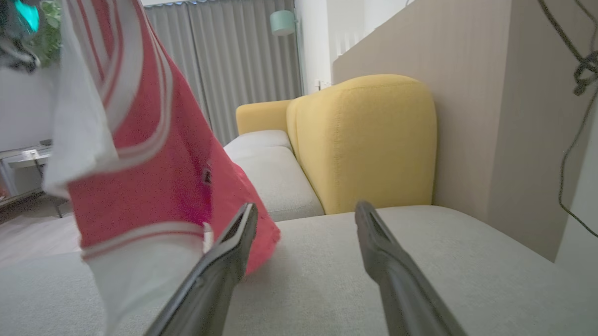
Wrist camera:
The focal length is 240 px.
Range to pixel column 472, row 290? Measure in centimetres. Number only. 29.2
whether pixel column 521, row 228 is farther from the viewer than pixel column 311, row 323 Yes
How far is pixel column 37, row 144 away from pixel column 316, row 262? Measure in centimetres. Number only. 349.7
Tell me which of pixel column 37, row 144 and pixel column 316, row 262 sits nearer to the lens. pixel column 316, row 262
